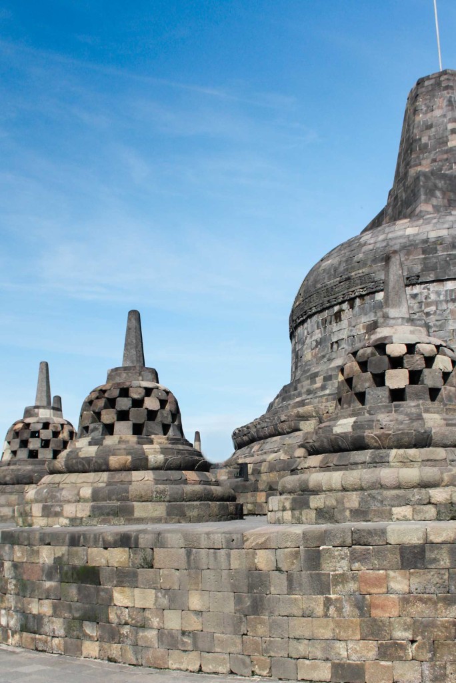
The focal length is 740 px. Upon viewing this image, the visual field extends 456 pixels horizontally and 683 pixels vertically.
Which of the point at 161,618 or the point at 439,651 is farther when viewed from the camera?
the point at 161,618

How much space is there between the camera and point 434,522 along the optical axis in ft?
28.0

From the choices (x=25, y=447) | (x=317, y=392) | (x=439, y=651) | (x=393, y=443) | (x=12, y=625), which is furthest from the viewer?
(x=25, y=447)

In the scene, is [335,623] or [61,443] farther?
[61,443]

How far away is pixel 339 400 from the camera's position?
11305 mm

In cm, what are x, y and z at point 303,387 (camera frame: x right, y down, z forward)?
(182, 110, 1772)

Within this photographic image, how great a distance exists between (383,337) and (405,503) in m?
2.78

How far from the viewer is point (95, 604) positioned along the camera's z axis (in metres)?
10.2

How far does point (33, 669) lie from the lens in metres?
9.59

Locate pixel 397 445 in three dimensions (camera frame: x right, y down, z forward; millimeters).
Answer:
(2194, 1346, 9586)

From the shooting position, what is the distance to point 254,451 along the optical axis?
16.6 metres

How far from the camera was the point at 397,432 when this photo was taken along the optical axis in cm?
959

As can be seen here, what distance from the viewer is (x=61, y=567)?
1074 cm

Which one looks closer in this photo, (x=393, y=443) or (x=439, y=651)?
(x=439, y=651)

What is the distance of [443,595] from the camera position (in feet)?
26.3

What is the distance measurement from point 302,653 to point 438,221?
12490 millimetres

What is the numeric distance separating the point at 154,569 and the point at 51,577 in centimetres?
201

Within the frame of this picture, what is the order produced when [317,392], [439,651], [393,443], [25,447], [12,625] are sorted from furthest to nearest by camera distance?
[25,447] > [317,392] > [12,625] > [393,443] > [439,651]

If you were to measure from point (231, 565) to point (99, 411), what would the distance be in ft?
17.2

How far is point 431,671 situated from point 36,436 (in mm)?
14534

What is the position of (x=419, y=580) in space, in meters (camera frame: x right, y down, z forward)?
(2.11, 2.63, 8.12)

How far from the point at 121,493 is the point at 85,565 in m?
1.58

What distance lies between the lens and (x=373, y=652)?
816cm
